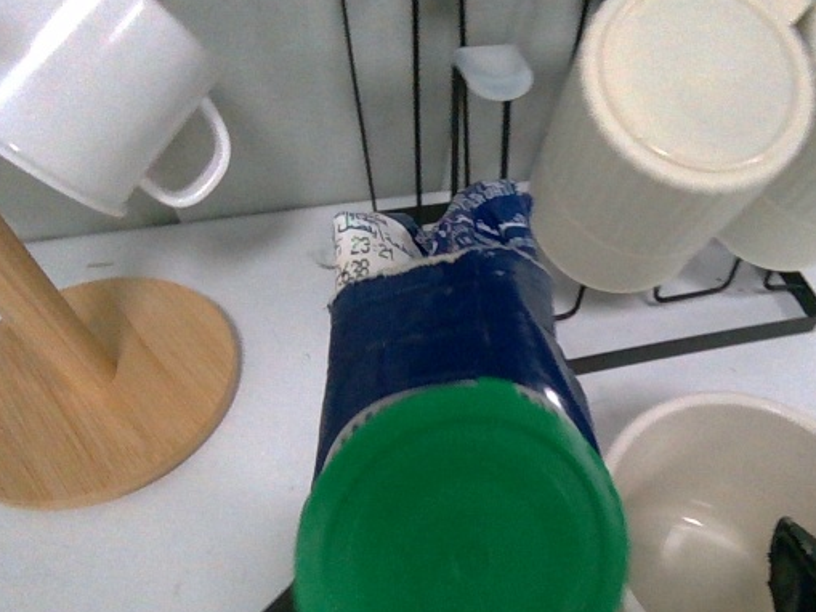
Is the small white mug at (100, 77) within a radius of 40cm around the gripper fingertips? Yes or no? Yes.
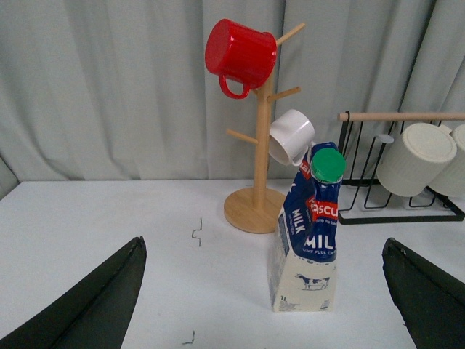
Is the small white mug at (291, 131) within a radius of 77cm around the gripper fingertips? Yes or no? Yes.
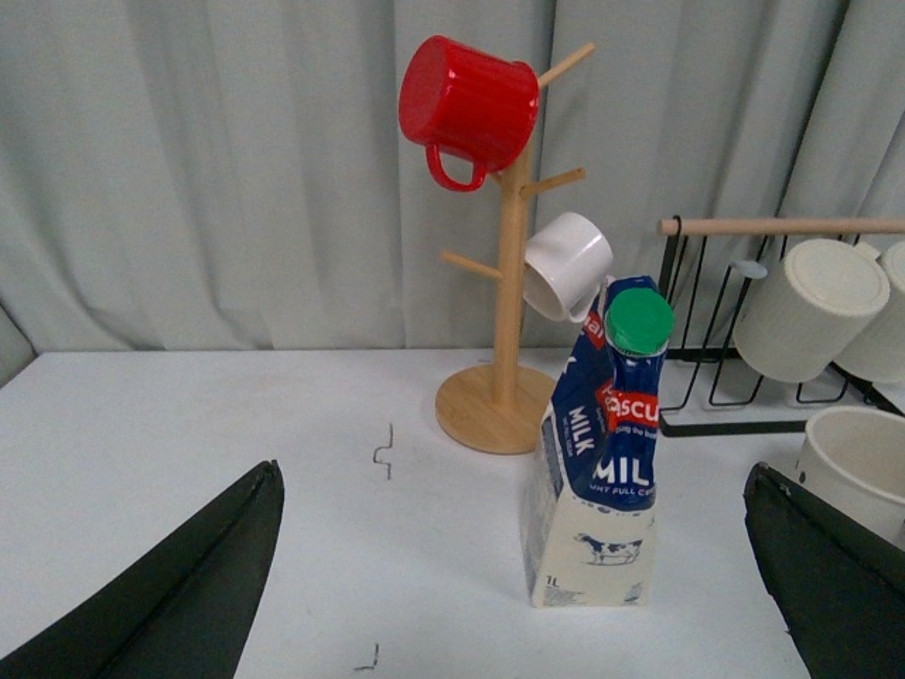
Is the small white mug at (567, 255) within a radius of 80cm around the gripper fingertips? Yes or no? Yes.
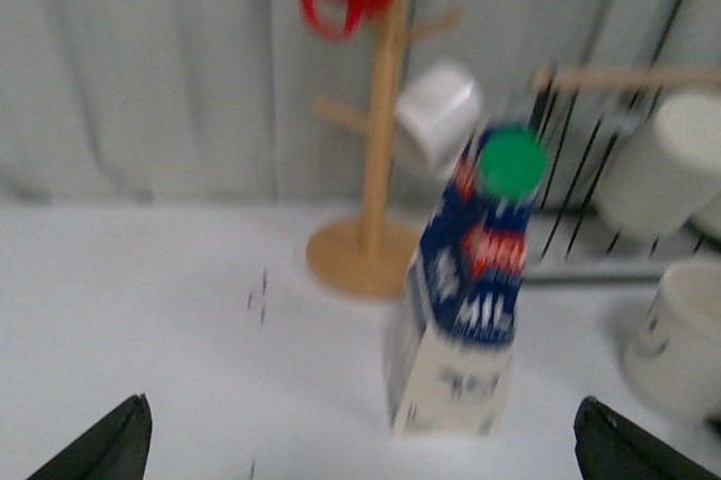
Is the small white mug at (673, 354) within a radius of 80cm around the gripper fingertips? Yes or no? Yes.
